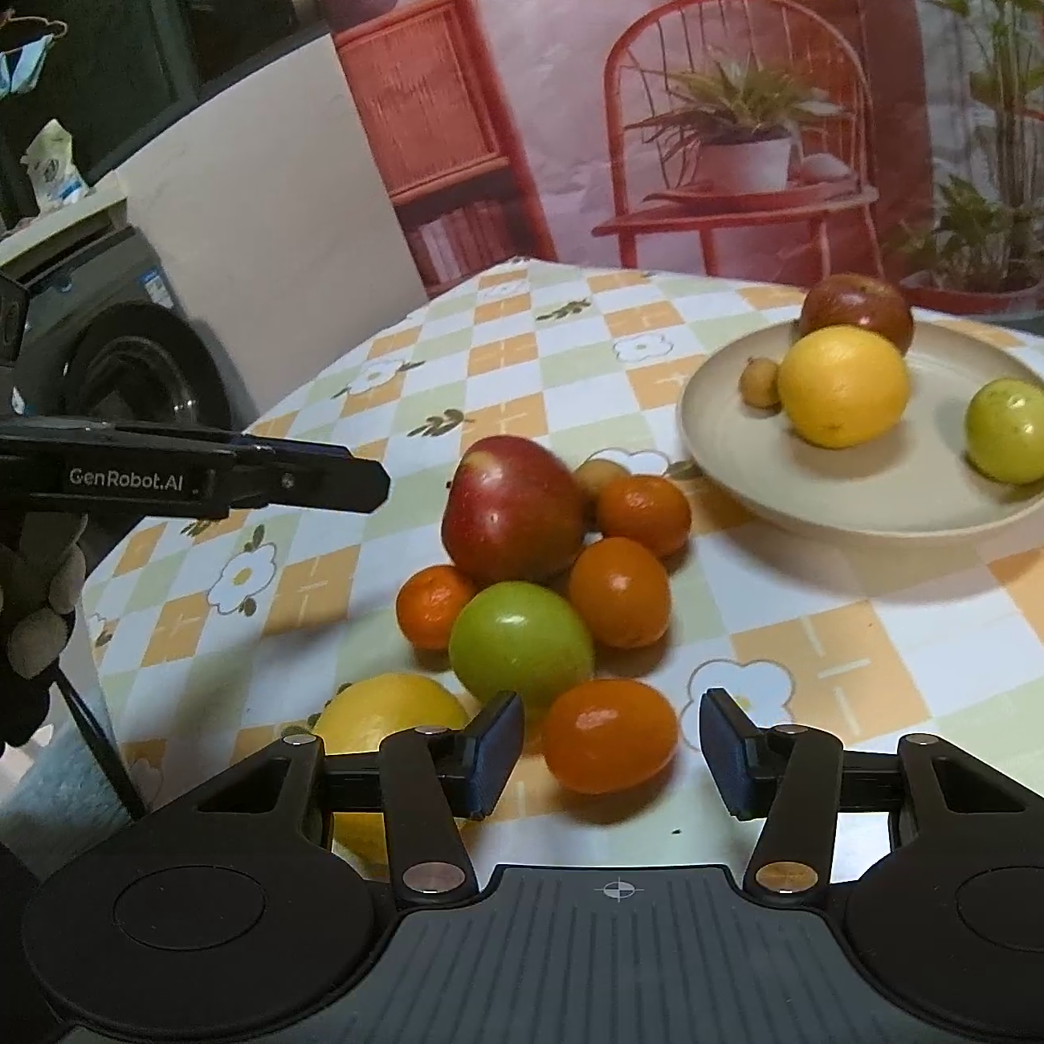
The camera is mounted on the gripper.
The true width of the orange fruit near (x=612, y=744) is 1.6 inches.
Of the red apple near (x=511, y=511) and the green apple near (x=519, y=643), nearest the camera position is the green apple.
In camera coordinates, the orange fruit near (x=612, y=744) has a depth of 6.2 inches.
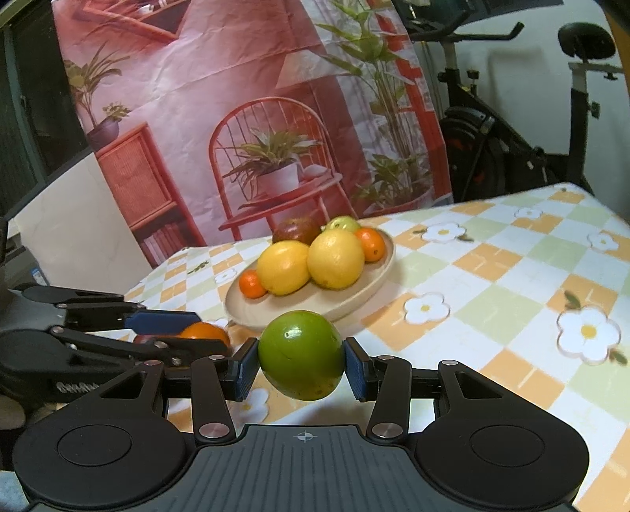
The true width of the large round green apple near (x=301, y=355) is 1.5 inches.
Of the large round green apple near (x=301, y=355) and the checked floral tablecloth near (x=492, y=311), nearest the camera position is the large round green apple.
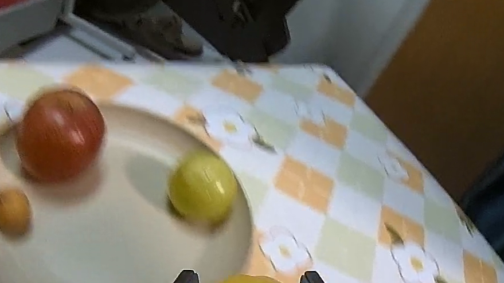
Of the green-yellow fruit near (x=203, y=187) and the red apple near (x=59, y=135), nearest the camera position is the red apple.
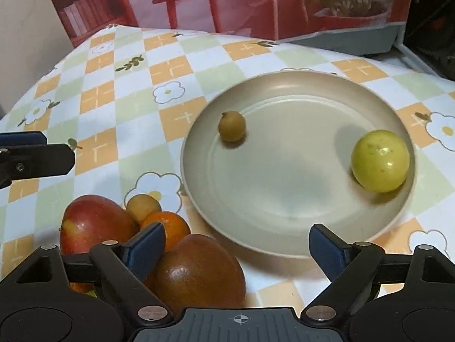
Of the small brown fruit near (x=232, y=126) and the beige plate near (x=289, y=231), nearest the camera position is the beige plate.
